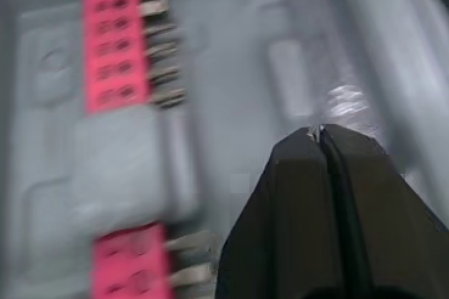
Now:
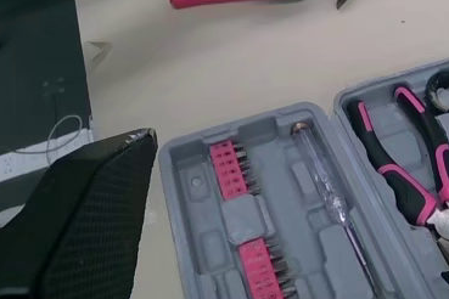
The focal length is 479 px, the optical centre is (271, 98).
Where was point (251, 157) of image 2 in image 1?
[180, 17]
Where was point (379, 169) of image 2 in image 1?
out of view
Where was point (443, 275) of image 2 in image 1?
out of view
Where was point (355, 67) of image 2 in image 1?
out of view
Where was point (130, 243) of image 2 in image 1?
on the gripper
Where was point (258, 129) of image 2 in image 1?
out of view
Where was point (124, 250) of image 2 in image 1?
on the gripper
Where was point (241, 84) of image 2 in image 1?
out of view
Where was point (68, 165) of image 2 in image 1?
on the gripper
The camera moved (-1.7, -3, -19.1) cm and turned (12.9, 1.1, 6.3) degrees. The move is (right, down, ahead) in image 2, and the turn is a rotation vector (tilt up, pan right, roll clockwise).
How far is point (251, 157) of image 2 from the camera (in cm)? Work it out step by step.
Match in image 1: (180, 17)
Lens distortion: small
Corrected for the turn = (180, 17) rotated by (-12.9, -1.1, -6.3) degrees = (169, 136)
Disparity in x = 169 - 251 = -82 px
Pixels from centre = 169 - 271 = -102 px
Depth = (focal length * move right - pixels from centre * move ahead) / disparity = (479 * (-1.7) - (-102) * (-19.1)) / (-82) = (-814.3 - 1948.2) / (-82) = -2762.5 / (-82) = 33.7 cm
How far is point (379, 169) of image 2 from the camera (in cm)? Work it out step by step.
Match in image 1: out of view, so can't triangulate
Depth: about 31.7 cm
